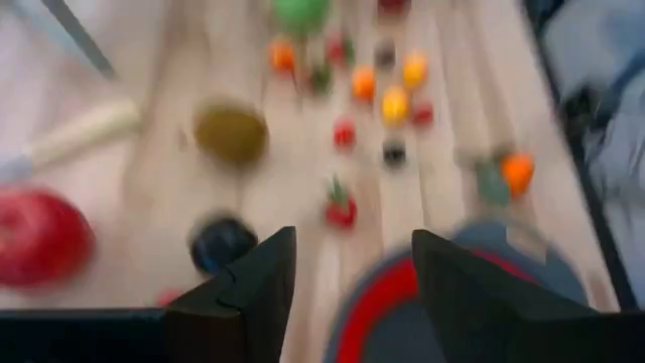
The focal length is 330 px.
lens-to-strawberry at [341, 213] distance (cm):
29.9
